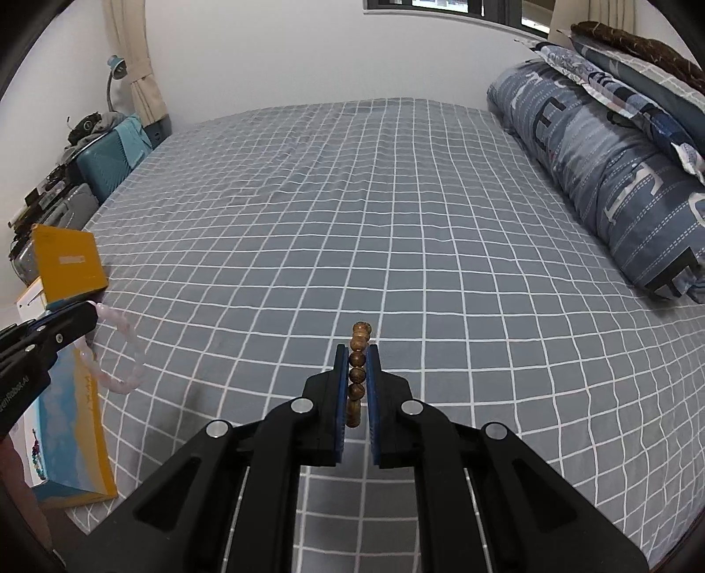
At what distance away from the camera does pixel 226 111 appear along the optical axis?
2.916ft

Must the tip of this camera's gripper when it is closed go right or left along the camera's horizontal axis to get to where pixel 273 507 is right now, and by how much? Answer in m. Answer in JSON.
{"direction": "left", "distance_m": 0.018}

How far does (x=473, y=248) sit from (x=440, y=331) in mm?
169

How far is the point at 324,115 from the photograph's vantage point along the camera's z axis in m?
0.798

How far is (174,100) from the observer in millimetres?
809

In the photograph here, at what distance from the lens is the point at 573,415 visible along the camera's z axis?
0.198 meters

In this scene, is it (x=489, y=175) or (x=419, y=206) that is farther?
(x=489, y=175)

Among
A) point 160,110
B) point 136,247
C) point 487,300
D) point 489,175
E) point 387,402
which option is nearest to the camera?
point 387,402

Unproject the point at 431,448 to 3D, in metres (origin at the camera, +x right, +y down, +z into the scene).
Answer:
(0.017, 0.038, 0.055)

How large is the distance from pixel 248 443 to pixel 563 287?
423 mm

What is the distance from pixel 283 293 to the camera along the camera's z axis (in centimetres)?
34.1

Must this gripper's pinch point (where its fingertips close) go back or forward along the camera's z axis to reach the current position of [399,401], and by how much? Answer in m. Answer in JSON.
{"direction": "back", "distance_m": 0.053}

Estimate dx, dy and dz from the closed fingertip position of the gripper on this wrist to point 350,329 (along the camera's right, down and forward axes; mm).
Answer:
(-11, 11, 168)

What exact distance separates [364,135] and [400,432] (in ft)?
2.612

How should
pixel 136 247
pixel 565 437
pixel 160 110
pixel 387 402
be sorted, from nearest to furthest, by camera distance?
pixel 387 402 → pixel 565 437 → pixel 136 247 → pixel 160 110

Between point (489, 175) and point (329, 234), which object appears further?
point (489, 175)

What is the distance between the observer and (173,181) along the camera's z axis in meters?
0.645

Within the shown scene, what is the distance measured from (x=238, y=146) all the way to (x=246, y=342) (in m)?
0.738

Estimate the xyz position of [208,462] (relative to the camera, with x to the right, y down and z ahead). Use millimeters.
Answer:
(-35, 41, 46)

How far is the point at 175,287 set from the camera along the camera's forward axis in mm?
354

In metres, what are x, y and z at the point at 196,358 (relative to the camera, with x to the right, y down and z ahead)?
(-0.194, 0.084, 0.272)

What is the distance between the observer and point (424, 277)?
35.1 centimetres

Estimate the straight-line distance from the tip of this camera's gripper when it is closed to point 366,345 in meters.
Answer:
0.009

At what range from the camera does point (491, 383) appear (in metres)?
0.242

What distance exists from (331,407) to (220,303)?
31.3 cm

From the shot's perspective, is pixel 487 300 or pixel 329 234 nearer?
pixel 487 300

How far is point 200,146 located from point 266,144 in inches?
12.04
